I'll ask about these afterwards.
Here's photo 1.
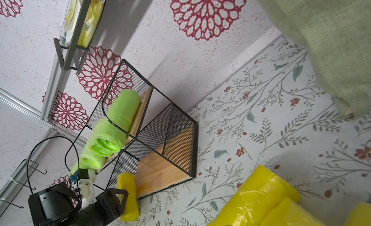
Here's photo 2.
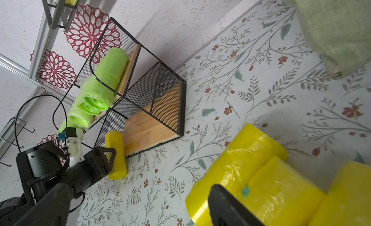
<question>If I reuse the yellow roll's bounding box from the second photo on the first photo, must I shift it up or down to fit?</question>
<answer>down</answer>
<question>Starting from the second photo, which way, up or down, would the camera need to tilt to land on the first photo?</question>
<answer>up</answer>
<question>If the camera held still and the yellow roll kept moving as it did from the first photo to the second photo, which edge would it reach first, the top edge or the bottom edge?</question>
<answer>the top edge</answer>
